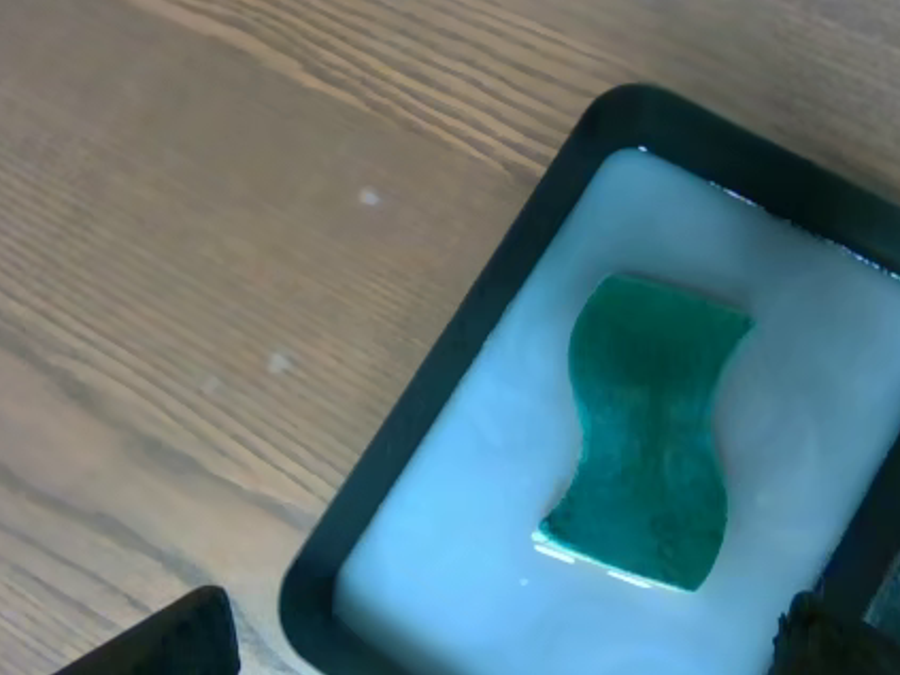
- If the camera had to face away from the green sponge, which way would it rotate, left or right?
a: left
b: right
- a
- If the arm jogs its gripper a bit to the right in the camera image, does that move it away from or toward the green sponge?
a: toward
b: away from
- a
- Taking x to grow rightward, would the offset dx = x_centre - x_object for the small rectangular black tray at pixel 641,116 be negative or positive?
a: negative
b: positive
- a
